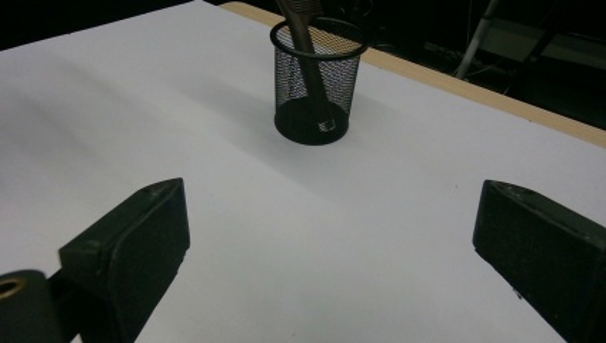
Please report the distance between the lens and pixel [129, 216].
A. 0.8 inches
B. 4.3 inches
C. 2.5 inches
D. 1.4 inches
C.
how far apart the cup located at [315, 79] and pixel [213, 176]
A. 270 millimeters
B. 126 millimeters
B.
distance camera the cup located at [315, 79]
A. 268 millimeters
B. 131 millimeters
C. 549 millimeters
A.
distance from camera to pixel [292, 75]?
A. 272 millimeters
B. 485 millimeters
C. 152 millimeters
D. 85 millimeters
A.
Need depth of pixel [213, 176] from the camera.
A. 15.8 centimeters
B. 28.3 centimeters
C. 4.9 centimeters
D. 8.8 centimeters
B.
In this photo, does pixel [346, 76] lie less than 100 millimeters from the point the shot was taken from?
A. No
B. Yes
A.
